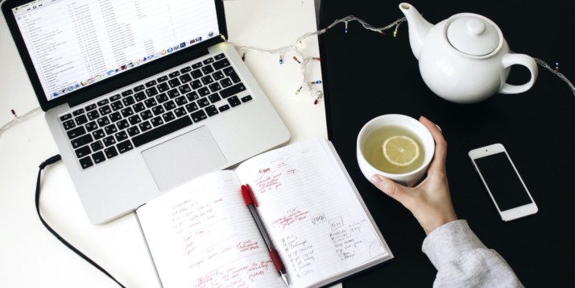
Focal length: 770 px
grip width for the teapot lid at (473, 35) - 7.4 centimetres.
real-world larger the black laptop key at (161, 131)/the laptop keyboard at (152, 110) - The laptop keyboard.
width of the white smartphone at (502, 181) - 5.1 centimetres.
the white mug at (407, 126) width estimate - 10.8 centimetres.
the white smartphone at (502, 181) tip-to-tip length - 11.5 centimetres.
